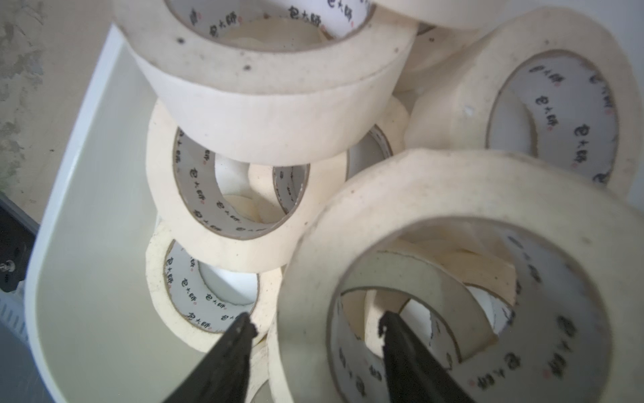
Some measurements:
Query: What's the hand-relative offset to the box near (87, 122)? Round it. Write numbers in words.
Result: Twelve centimetres to the left, seven centimetres up and six centimetres forward.
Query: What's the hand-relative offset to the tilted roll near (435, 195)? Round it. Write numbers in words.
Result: Three centimetres to the right, six centimetres up and zero centimetres back.
